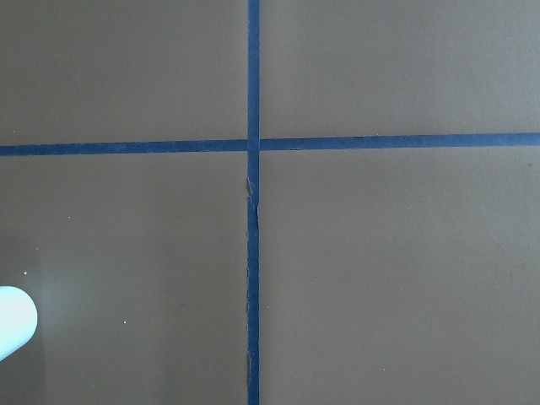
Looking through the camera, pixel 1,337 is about 30.3 cm away.
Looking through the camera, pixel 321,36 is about 33.1 cm away.
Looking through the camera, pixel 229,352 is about 33.9 cm away.
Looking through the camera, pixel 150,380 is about 34.7 cm away.
